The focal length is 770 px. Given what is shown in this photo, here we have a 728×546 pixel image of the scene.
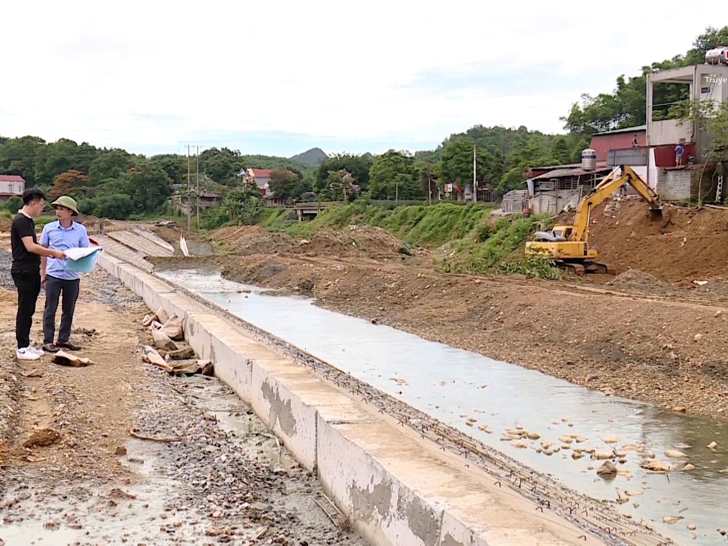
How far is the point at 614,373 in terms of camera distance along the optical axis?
10733mm

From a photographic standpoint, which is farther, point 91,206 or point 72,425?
point 91,206

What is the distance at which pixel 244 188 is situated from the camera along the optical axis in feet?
253

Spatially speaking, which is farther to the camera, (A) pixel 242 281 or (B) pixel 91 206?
(B) pixel 91 206

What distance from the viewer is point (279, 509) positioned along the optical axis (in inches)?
179

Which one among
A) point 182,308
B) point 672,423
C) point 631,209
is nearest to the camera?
point 672,423

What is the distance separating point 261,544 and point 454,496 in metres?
1.07

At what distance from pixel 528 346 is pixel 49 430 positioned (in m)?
9.23

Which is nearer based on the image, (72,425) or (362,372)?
(72,425)

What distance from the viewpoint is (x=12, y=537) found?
3.81 metres

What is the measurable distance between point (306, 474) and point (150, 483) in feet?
3.30

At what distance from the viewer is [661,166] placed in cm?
2610

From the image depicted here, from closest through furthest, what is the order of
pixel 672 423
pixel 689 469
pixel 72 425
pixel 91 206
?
pixel 72 425 → pixel 689 469 → pixel 672 423 → pixel 91 206

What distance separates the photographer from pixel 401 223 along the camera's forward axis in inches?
1804

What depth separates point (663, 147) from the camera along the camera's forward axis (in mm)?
26208

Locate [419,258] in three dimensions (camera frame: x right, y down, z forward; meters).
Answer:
(2.27, -0.61, 31.64)

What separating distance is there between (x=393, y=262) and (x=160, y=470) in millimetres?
24627

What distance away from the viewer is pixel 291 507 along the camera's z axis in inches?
181

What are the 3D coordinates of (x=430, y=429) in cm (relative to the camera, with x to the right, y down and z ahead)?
(61, 143, 705)

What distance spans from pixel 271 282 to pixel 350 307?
7.57 metres

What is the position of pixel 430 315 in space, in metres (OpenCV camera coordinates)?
(1.46, 0.93, 16.80)

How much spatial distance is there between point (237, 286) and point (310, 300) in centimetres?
577

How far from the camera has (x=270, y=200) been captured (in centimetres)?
7876
